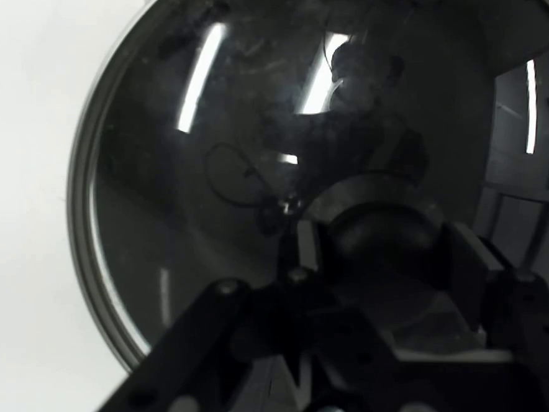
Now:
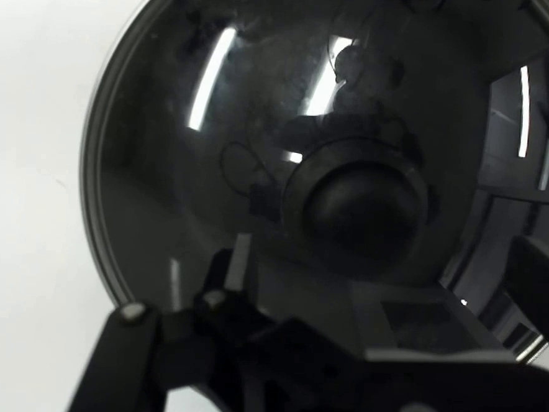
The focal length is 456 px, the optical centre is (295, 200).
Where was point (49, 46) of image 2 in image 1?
[50, 60]
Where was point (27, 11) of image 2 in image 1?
[27, 25]
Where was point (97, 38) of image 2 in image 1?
[99, 52]
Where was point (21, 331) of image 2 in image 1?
[24, 352]
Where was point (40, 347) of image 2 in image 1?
[44, 367]
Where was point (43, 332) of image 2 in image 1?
[46, 352]
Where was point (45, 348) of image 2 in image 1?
[49, 369]
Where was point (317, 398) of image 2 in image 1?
on the gripper
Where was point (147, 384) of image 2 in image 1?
on the gripper
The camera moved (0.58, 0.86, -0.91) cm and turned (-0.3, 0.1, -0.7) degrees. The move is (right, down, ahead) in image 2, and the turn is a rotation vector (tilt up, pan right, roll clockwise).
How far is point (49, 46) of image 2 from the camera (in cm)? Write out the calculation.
In image 1: (50, 60)
Lens distortion: small
Corrected for the turn = (50, 60) rotated by (0.3, -0.1, 0.7) degrees = (50, 54)
Parallax in y = 54 − 46 = 8 px, too small to triangulate
Depth ≈ 30.2 cm
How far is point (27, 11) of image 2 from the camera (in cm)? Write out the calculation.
In image 1: (27, 25)
Lens distortion: small
Corrected for the turn = (27, 25) rotated by (0.3, -0.1, 0.7) degrees = (28, 19)
Parallax in y = 19 − 11 = 8 px, too small to triangulate
Depth ≈ 29.7 cm
